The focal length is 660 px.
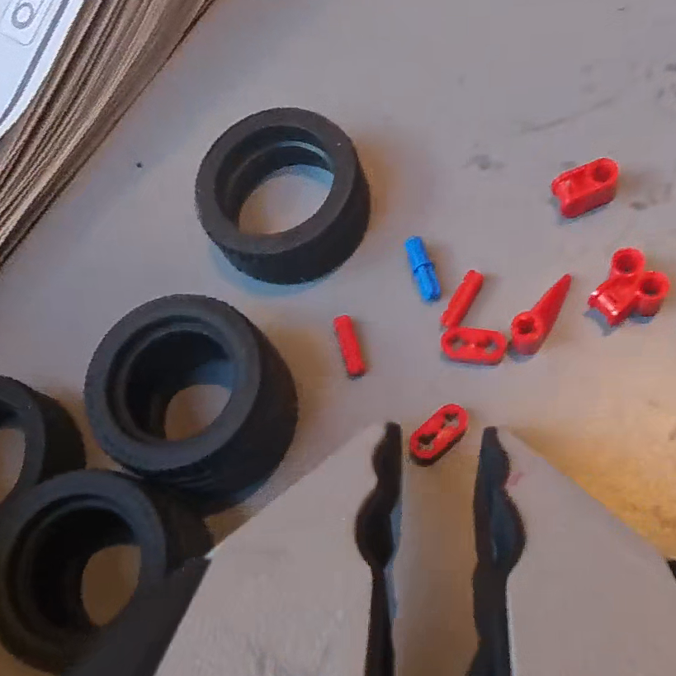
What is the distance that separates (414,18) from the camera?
21.1 cm

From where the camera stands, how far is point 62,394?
0.189m

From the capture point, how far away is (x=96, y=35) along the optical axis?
214 mm

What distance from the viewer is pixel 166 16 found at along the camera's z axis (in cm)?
22.7

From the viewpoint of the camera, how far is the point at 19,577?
0.147 m

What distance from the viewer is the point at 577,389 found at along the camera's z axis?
0.149 metres

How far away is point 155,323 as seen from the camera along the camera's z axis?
0.163m
